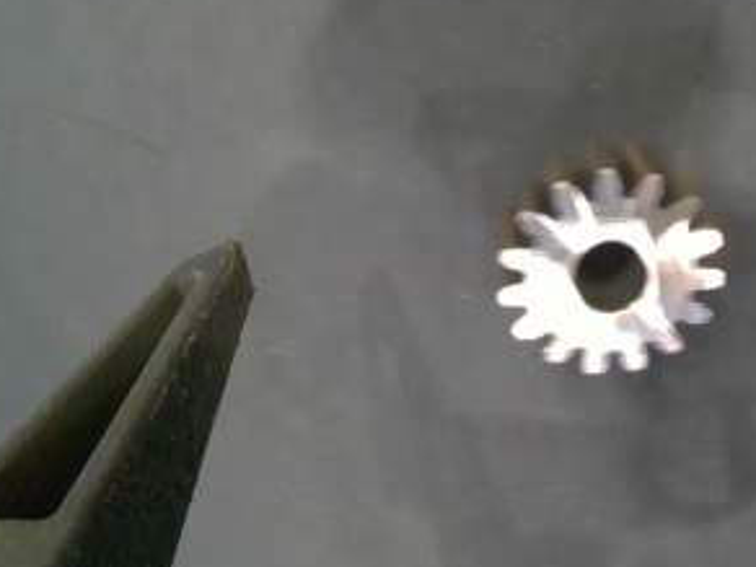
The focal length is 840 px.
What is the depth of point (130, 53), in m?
0.170
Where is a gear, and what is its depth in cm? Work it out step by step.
Pixel: (614, 278)
Opposite edges: (502, 265), (722, 279)
Apparent size = sqrt((722 - 502)^2 + (279 - 265)^2) = 220 px
Real size: about 4.8 cm
Depth = focal length * real size / apparent size = 840 * 4.8 / 220 = 18.3 cm
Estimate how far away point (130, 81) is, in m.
0.172
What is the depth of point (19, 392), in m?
0.203
